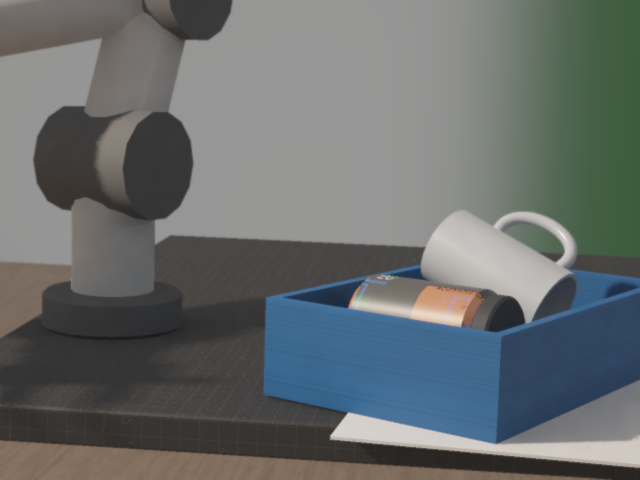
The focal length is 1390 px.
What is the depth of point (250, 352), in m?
1.21
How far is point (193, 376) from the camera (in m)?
1.12
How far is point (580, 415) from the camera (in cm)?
102.6
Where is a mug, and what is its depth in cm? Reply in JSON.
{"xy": [503, 262], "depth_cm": 109.3}
